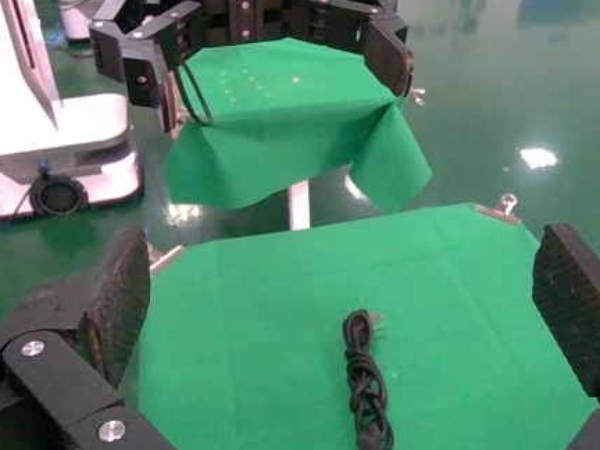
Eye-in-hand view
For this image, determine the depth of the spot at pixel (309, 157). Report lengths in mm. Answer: 1443 mm
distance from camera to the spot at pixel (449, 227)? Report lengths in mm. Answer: 950 mm
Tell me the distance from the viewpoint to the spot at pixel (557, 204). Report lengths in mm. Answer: 1802 mm
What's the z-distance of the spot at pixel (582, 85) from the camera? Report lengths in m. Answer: 2.447 m
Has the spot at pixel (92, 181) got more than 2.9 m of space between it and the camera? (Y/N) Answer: N
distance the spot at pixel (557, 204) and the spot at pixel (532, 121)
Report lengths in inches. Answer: 20.5 in
